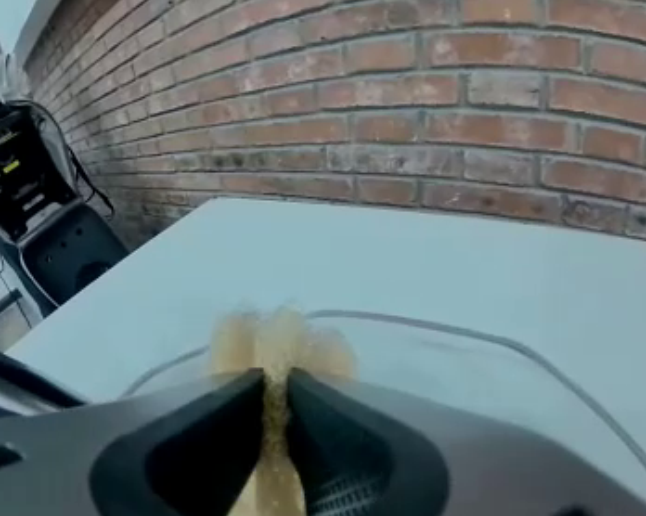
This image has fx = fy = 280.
Between the point at (206, 238) and the point at (182, 173), how much farther out is the latter? I need it in centimetres.
Answer:
32.3 cm
For the log: distance between the point at (206, 238) and the point at (45, 329)? I need it in centimetres.
Answer:
28.2 cm
Quick one: the point at (179, 41) nearer the lens than the point at (505, 41)?
Answer:
No
Estimate how far from the lens the point at (45, 329) is. I need it in centimetres.
Answer:
26.9 cm
